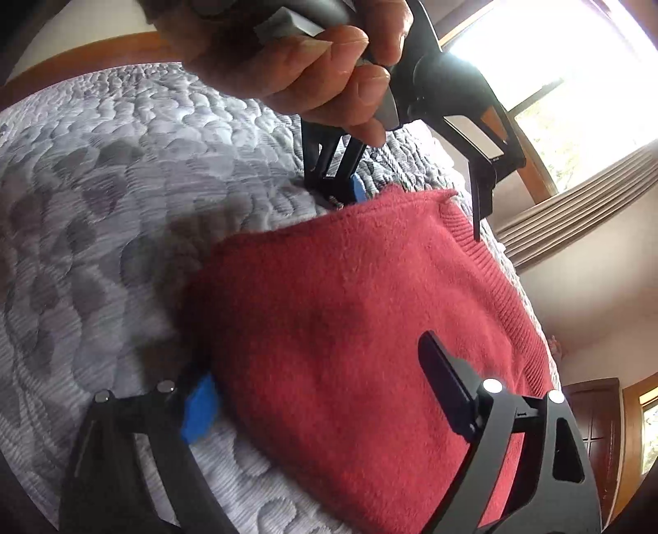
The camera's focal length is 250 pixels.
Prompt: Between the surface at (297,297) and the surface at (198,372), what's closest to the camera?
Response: the surface at (198,372)

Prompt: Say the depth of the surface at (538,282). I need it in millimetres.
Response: 1305 mm

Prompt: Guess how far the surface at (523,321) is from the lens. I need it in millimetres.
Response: 227 mm

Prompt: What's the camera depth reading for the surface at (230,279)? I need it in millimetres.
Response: 100 mm

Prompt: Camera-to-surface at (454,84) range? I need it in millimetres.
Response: 93 mm

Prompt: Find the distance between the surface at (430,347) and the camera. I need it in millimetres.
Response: 94 mm

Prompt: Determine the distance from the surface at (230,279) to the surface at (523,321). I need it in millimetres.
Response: 300 mm

